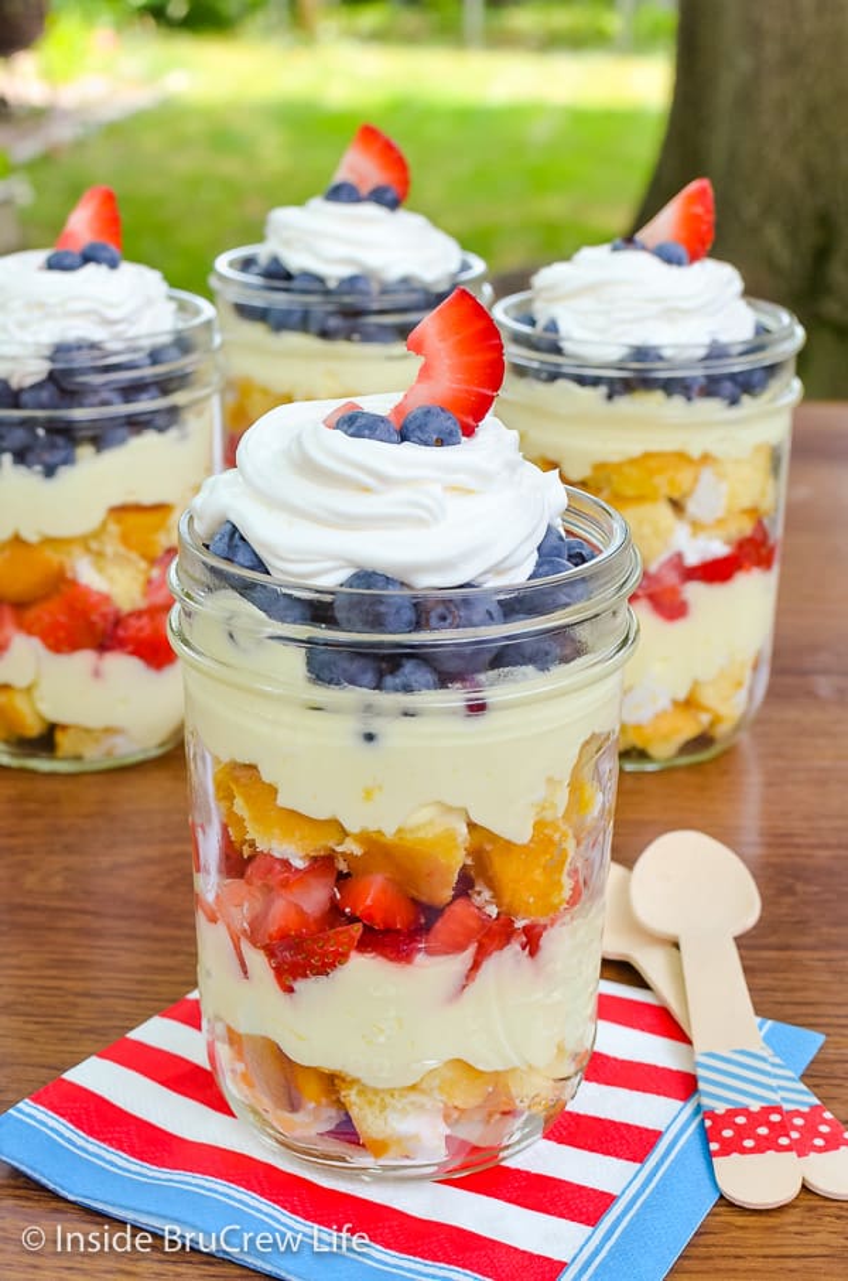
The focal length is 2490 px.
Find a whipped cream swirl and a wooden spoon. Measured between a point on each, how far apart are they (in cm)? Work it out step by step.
Whipped cream swirl: at (380, 501), depth ≈ 47.1 cm
Wooden spoon: at (721, 1010), depth ≈ 54.7 cm
Gap in the image plane ≈ 13.0 cm
Depth gap = 54.7 - 47.1 = 7.6 cm
Straight-line distance = √(gap in the image plane² + depth gap²) = √(13.0² + 7.6²) = 15.1 cm
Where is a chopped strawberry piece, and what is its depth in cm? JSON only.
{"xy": [455, 362], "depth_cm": 49.9}
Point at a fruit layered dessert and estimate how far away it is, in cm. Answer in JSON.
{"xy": [399, 764], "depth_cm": 46.6}
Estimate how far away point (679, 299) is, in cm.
66.9
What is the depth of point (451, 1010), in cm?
48.4
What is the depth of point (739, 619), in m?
0.693
